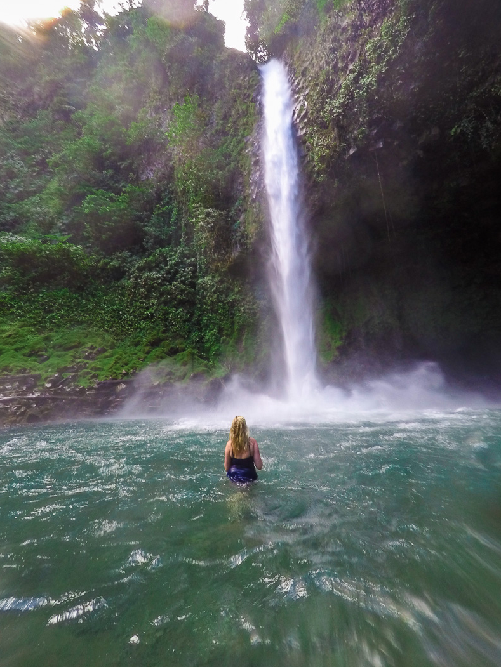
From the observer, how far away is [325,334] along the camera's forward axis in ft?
44.9

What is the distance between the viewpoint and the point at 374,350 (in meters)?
13.4

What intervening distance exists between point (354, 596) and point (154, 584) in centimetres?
127

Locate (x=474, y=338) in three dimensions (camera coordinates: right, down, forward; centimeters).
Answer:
(862, 21, 1253)

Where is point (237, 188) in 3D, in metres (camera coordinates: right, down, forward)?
(-0.57, -6.73, 15.67)

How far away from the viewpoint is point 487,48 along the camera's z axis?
854cm

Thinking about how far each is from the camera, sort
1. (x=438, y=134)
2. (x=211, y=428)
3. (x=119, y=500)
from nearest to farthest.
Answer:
(x=119, y=500)
(x=211, y=428)
(x=438, y=134)

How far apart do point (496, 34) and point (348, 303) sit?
856cm

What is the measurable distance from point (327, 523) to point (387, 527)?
49cm

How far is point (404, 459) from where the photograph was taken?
459 centimetres

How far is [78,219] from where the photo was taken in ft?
54.4

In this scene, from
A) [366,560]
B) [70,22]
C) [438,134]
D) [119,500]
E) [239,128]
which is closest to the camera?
[366,560]

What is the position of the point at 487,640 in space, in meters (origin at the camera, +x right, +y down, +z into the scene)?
(1.18, 1.53, 1.57)

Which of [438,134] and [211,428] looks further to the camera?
[438,134]

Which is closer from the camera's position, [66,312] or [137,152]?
[66,312]

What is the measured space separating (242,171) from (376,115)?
676 centimetres

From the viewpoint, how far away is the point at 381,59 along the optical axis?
32.0 ft

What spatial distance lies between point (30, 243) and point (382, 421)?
605 inches

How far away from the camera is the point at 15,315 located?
12880mm

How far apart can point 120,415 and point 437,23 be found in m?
14.5

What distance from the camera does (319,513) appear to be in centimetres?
303

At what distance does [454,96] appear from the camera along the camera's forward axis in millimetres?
9376

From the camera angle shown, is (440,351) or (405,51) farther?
(440,351)
